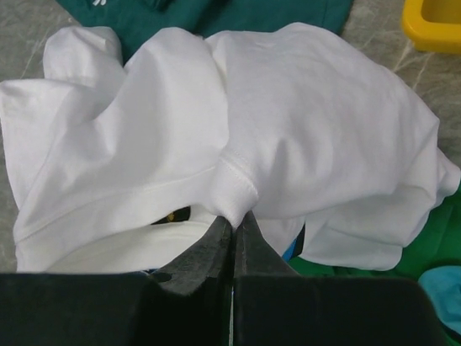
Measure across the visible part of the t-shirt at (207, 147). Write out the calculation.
Real size ~ 31.0 cm
Edges: (4, 149), (437, 146)
Size in the image = sqrt((437 - 4)**2 + (149 - 146)**2) = 433 px
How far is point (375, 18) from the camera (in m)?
0.29
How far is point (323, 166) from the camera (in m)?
0.15
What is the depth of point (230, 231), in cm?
11.2
